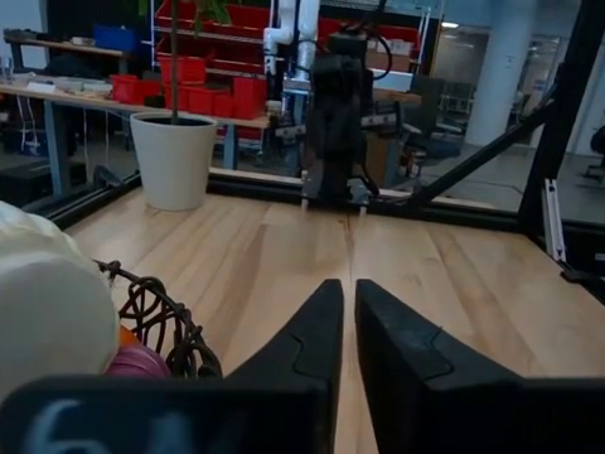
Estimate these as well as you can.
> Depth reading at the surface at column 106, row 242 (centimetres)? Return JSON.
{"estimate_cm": 52.9}
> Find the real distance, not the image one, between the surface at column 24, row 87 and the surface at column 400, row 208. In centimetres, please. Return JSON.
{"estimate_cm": 274.2}
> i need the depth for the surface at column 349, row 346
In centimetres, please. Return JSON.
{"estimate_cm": 38.1}
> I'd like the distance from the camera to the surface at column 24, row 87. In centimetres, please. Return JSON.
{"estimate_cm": 256.5}
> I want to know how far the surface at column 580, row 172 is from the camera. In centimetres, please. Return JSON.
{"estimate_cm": 447.3}
